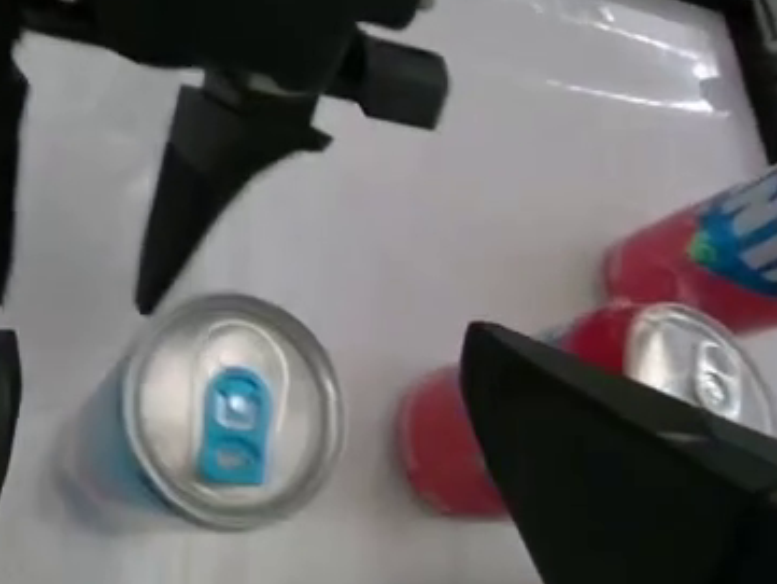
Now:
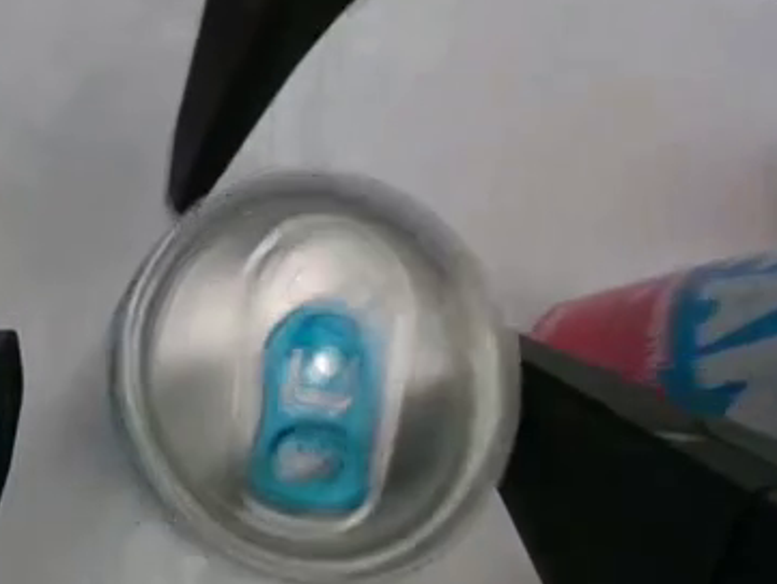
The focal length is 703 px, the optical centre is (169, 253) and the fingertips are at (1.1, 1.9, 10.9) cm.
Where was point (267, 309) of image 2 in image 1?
[206, 371]
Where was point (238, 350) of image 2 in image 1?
[191, 394]
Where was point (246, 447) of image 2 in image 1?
[196, 451]
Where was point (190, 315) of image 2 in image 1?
[163, 373]
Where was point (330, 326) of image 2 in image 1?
[240, 382]
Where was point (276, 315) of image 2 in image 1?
[211, 375]
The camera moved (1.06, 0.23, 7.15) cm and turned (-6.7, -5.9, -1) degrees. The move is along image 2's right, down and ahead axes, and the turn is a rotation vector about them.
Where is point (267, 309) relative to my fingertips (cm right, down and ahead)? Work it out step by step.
Same point in image 1: (206, 371)
Lens distortion: small, but the shift is too small to rely on once the turn is undone
Depth by eye ≈ 9.5 cm
Right of the camera = (x - centre x) * depth / focal length = (267 - 169) * 9.5 / 703 = 1.3 cm
Down from the camera = (y - centre y) * depth / focal length = (309 - 253) * 9.5 / 703 = 0.8 cm
From the fingertips = (right, down, depth) - fingertips = (1.3, 0.8, 9.5) - (1.1, 1.9, 10.9) = (0.2, -1.1, -1.4) cm
Would the fingertips close on that exact spot? maybe
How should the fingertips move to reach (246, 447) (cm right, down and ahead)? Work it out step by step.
Same point in image 1: (196, 451)
Lens distortion: small
With the camera's turn undone = (196, 451) rotated by (6.7, 5.9, 1) degrees = (265, 367)
Disparity in y = 367 - 447 = -80 px
Pixels from centre = 367 - 253 = 114 px
Depth = (focal length * move down - pixels from centre * move ahead) / disparity = (703 * 0.23 - 114 * 7.15) / (-80) = (161.69 - 815.1) / (-80) = -653.41 / (-80) = 8.2 cm
Right of the camera = (x - centre x) * depth / focal length = (246 - 169) * 8.2 / 703 = 0.9 cm
Down from the camera = (y - centre y) * depth / focal length = (447 - 253) * 8.2 / 703 = 2.3 cm
From the fingertips = (right, down, depth) - fingertips = (0.9, 2.3, 8.2) - (1.1, 1.9, 10.9) = (-0.2, 0.4, -2.7) cm
Would the fingertips close on that exact spot? maybe
